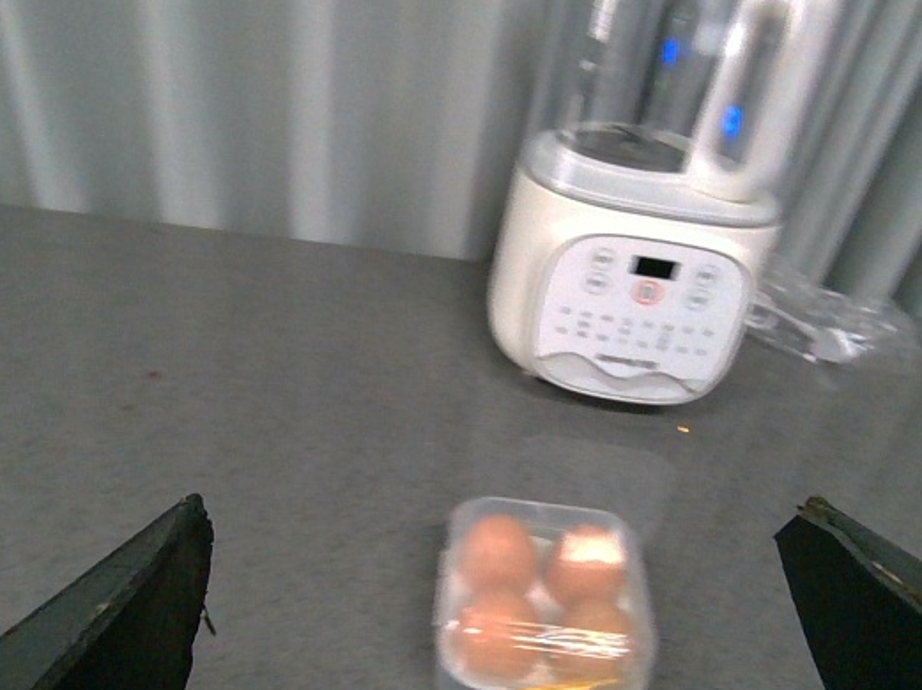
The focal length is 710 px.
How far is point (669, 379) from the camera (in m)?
0.536
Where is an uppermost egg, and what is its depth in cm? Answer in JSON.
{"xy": [496, 549], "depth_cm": 34.8}
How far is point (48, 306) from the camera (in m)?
0.598
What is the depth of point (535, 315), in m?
0.516
